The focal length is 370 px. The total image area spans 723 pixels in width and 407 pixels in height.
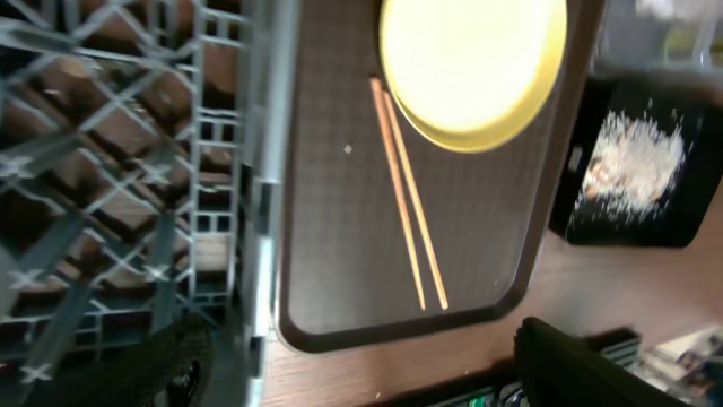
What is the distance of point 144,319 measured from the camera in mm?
275

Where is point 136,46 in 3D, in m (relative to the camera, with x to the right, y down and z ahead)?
(-0.141, -0.097, 0.224)

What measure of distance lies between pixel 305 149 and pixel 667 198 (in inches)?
20.56

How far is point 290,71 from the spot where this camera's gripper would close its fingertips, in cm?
13.4

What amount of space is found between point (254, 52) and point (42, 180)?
0.157 meters

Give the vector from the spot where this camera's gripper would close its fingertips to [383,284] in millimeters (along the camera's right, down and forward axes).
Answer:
(19, 46, 270)

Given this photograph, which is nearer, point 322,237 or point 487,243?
point 322,237

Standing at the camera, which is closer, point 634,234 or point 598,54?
point 598,54

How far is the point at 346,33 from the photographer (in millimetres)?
276

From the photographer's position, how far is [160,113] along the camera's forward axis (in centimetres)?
24.4

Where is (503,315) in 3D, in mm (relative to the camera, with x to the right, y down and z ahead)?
(163, 132, 432)

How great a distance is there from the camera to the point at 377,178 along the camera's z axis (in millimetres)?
325

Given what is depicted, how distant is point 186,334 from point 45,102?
0.217m

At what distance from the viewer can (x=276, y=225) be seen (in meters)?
0.201

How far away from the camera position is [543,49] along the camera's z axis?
0.337 meters

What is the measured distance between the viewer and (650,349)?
25.27 inches

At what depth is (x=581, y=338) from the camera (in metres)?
0.545

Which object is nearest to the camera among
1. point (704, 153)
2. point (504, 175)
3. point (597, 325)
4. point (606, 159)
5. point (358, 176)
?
point (358, 176)

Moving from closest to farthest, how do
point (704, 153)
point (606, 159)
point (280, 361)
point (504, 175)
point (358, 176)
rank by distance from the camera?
point (358, 176), point (280, 361), point (504, 175), point (606, 159), point (704, 153)

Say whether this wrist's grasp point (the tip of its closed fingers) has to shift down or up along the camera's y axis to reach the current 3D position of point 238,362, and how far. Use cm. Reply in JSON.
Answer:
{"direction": "down", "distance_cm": 7.7}

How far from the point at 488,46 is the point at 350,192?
0.180m

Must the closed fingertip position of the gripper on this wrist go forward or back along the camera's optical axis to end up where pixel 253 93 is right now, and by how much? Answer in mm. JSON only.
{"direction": "forward", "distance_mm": 119}

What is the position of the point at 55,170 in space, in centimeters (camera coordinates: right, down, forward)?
(-19.5, -2.1, 22.9)

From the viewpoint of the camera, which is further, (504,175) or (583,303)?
(583,303)

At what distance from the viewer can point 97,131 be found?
232 millimetres

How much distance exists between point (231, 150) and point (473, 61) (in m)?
0.221

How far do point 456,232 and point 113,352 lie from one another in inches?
12.32
